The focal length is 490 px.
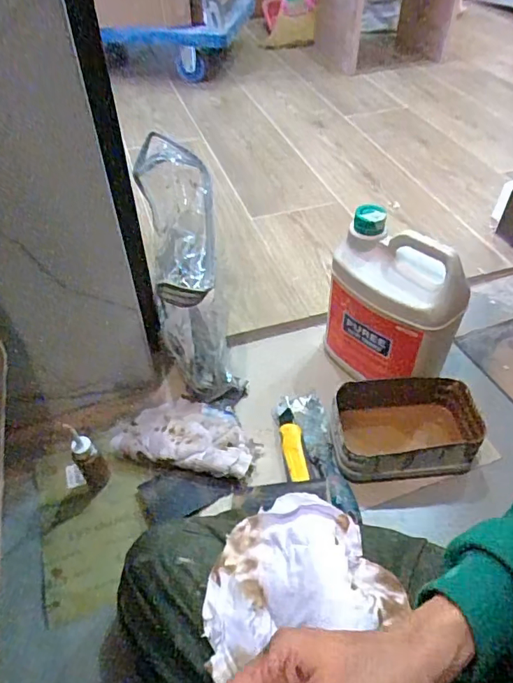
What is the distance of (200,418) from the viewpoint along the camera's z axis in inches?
27.01

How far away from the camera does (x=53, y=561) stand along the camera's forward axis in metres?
0.58

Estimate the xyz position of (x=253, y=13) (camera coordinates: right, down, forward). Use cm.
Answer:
(-1.3, -133.8, 201.0)

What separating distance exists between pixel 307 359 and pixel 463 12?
7.372 ft

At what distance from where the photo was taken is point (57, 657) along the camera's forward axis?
0.52m

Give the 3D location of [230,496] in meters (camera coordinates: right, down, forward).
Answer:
(-0.032, 0.197, 0.625)

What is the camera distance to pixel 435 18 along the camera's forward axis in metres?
2.31

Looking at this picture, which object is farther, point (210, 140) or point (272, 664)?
point (210, 140)

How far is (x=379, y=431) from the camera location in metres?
0.70

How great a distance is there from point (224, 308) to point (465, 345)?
0.40 metres

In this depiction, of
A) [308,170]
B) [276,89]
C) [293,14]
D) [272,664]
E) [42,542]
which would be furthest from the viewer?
[293,14]

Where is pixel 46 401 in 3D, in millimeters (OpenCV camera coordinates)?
(-290, 84, 681)

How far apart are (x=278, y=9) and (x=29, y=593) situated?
239.3cm

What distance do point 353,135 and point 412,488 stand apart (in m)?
1.02

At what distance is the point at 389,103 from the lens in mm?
1499

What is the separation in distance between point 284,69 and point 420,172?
0.83 metres

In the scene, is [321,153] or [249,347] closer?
[249,347]

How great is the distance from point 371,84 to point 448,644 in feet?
5.58

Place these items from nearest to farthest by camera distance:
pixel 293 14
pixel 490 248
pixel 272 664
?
1. pixel 272 664
2. pixel 490 248
3. pixel 293 14

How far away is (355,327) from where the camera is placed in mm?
691

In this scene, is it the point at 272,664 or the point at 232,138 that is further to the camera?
the point at 232,138

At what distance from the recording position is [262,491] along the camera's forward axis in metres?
0.62

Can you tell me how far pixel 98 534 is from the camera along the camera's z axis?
23.85 inches
